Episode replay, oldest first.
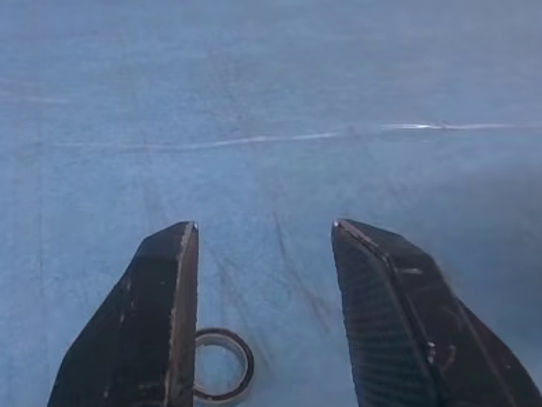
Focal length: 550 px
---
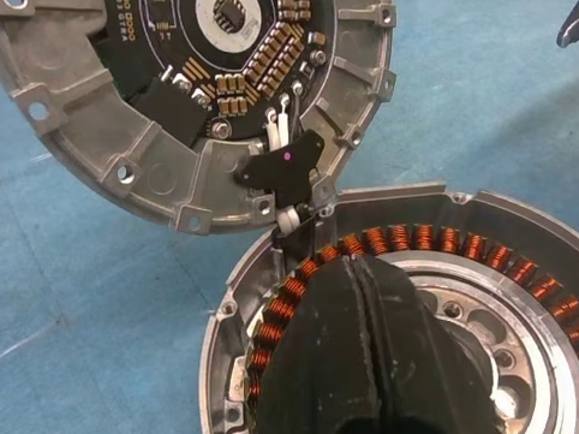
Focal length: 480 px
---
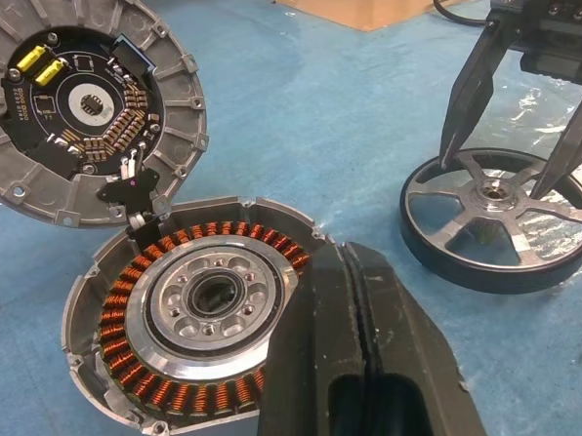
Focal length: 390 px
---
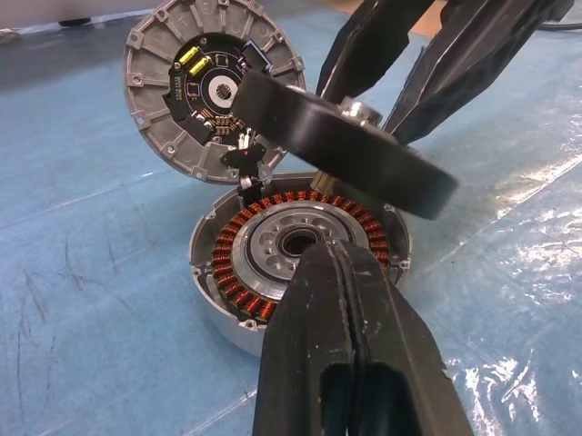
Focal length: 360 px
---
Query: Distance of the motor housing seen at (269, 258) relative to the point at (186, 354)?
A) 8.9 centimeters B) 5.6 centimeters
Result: B
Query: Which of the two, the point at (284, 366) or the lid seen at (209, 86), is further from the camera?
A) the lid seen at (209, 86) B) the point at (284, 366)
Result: A
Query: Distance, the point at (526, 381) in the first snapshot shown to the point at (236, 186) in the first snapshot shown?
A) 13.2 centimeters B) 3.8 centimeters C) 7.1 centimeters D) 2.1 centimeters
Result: A
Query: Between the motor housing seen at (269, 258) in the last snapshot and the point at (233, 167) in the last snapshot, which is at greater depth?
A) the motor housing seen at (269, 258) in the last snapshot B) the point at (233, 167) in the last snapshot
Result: B
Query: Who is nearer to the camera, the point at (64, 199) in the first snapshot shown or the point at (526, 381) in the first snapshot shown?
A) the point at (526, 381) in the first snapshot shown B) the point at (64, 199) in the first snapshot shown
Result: A
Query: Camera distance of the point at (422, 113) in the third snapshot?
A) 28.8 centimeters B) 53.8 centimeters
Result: A
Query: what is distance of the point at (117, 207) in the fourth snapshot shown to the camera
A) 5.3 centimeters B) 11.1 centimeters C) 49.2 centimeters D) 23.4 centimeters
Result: D
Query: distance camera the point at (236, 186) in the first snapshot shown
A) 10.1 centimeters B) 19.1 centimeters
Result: B
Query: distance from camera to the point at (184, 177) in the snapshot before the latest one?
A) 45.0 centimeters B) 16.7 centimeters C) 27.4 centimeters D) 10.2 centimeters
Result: B
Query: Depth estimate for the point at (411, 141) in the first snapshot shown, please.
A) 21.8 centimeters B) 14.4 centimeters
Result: A
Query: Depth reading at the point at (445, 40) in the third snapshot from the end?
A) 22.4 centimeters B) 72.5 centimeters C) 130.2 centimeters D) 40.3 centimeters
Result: A
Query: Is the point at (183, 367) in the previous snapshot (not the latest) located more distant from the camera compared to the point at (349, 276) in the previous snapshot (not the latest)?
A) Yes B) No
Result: A
